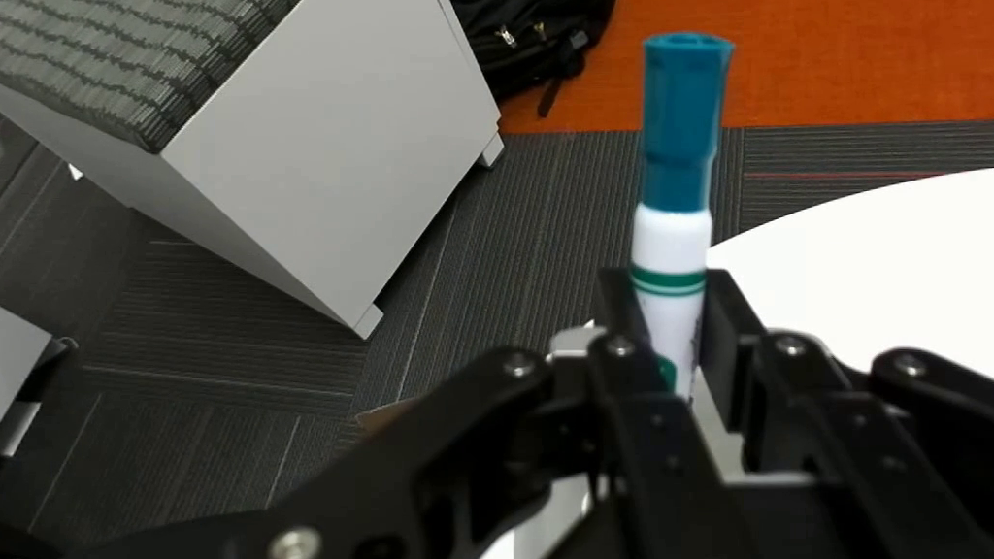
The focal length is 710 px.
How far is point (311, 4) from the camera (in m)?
0.850
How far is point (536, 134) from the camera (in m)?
1.303
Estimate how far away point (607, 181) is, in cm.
120.6
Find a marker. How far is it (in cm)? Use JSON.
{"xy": [687, 57], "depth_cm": 13.5}
